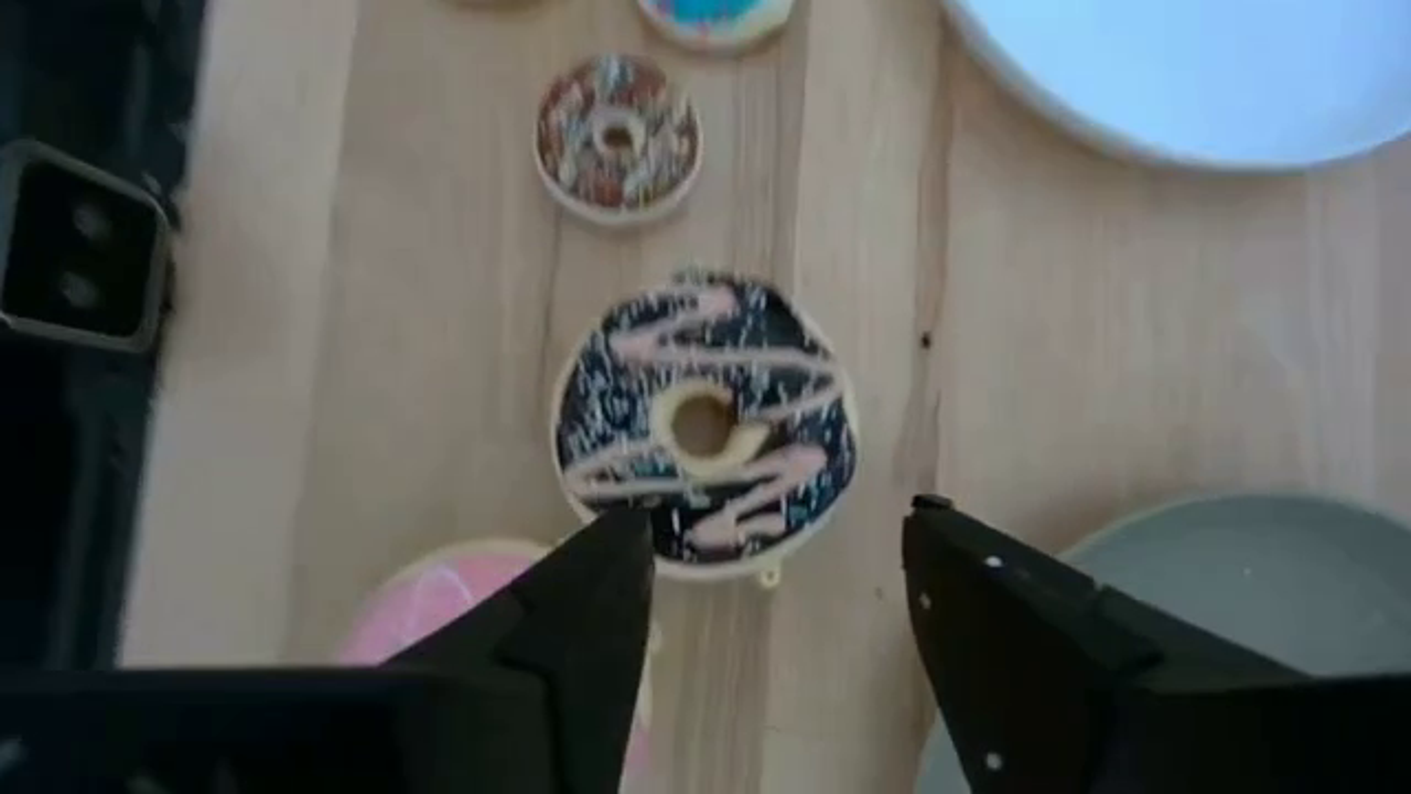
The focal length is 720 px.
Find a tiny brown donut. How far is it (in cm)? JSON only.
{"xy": [620, 124], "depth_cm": 19.7}
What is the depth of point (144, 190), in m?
0.19
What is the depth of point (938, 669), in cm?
9.2
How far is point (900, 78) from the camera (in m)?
0.21
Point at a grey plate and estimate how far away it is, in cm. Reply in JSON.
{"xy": [1282, 570], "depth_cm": 21.0}
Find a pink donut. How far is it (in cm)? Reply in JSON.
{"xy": [437, 587], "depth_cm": 17.3}
